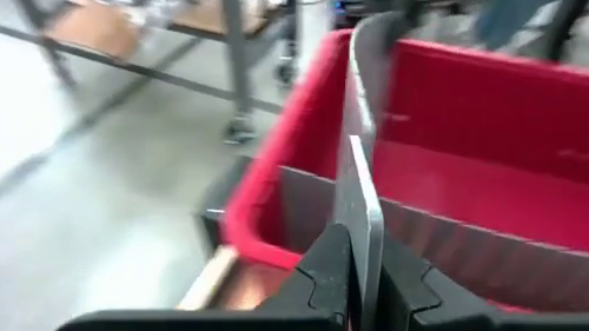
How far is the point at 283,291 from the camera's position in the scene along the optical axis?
0.064 m

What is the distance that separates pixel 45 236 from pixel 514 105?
1.644m

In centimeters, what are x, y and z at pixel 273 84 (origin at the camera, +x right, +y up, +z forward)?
(-11.3, 46.2, 218.9)

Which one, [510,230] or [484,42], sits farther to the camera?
[484,42]

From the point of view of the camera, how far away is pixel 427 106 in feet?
2.053

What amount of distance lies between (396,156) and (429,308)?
639 millimetres

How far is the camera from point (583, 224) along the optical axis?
56.5 cm

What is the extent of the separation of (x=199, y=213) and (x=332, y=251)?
0.962 m

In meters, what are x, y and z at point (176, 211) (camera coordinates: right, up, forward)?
(-0.479, -0.187, 1.582)

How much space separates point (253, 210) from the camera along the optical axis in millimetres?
340

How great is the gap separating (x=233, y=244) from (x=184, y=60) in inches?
89.24

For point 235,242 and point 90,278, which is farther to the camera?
point 90,278

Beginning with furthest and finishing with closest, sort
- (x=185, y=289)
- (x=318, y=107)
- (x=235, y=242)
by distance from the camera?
(x=185, y=289)
(x=318, y=107)
(x=235, y=242)

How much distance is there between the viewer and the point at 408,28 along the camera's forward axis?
0.511 metres

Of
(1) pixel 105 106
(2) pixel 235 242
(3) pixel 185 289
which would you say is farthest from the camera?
(1) pixel 105 106

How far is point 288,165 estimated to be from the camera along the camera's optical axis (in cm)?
40.5

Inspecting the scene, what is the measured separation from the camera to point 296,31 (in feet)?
6.690

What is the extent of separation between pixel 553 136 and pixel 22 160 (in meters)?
2.041

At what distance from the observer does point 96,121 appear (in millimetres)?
1982

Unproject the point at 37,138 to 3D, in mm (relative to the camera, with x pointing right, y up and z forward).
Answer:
(-1232, 130, 1900)

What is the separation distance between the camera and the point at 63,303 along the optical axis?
1320 millimetres

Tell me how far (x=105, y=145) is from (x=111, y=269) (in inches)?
27.39

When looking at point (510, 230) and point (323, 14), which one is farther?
point (323, 14)
